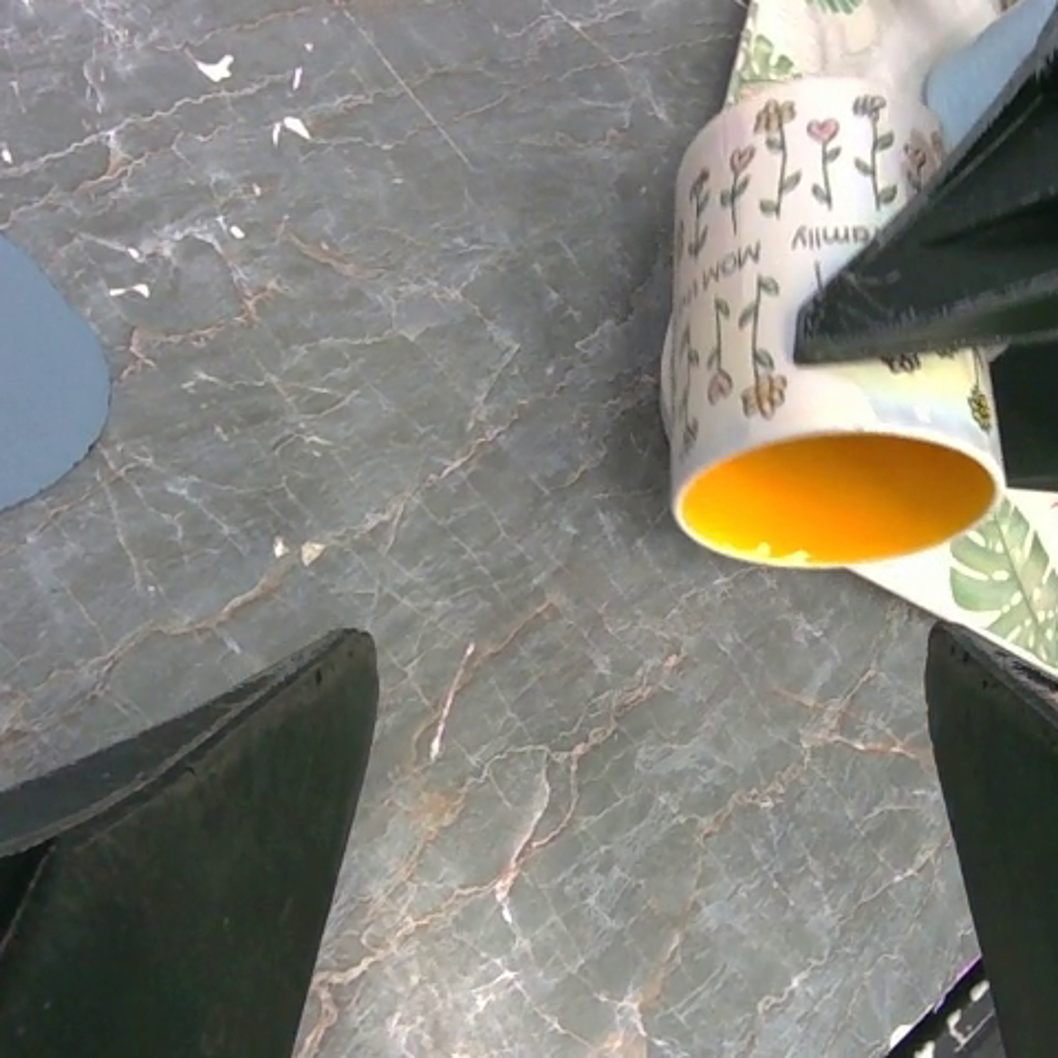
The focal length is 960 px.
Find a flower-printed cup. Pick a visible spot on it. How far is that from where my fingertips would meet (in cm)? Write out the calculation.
Where the fingertips would meet: at (646, 651), depth ≈ 14.9 cm
Flower-printed cup: at (834, 461), depth ≈ 28.7 cm
Ahead = object depth − fingertip depth = 28.7 − 14.9 = 13.8 cm
Right of the fingertips ≈ 5.5 cm
Down from the fingertips ≈ -4.0 cm
Distance = √(ahead² + right² + down²) = √(13.8² + 5.5² + (-4.0)²) = 15.4 cm
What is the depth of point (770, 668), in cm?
31.6
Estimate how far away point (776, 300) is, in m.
0.236
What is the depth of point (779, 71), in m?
0.403
